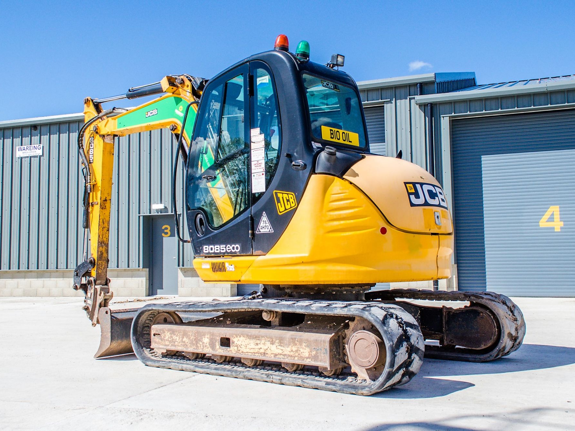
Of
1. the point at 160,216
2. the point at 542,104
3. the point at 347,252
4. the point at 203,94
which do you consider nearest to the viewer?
the point at 347,252

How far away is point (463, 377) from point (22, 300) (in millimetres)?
15537

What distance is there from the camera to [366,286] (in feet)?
18.4

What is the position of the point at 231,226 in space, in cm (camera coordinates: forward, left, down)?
(582, 58, 12)

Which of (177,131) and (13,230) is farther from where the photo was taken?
(13,230)

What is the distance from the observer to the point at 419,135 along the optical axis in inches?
634

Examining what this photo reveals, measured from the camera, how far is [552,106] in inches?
594

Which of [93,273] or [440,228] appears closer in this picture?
[440,228]

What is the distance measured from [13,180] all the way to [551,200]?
17.5m

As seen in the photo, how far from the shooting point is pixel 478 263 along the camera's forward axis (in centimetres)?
1587

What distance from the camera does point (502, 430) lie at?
12.0 ft

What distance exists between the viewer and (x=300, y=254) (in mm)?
5127

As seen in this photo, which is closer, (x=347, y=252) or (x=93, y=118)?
(x=347, y=252)

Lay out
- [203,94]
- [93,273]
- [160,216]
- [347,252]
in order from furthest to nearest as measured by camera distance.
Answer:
[160,216] → [93,273] → [203,94] → [347,252]

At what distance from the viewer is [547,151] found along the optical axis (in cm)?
1552

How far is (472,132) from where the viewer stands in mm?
16131

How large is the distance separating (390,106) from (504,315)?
1128cm

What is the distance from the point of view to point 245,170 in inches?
226

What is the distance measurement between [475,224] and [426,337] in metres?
10.3

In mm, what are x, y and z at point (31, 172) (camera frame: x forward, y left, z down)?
(19737, 9034, -1524)

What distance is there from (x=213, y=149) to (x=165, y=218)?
12.5 metres

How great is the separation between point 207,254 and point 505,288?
11.9m

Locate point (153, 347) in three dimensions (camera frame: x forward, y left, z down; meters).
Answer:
(6.37, 1.52, 1.50)
